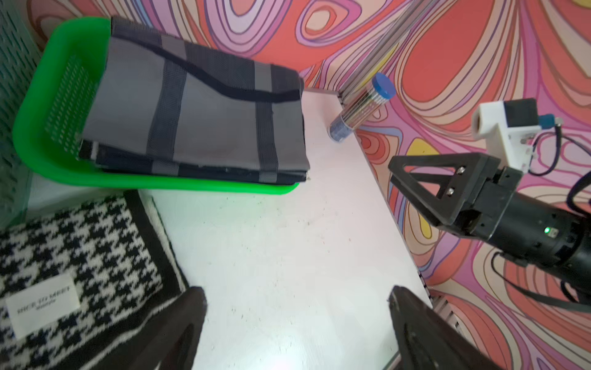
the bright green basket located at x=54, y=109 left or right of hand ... left
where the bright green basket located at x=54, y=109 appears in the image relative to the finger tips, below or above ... above
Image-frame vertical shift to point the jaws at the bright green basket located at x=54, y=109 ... up
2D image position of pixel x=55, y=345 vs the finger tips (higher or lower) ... lower
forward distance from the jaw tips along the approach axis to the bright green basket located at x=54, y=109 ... 211 mm
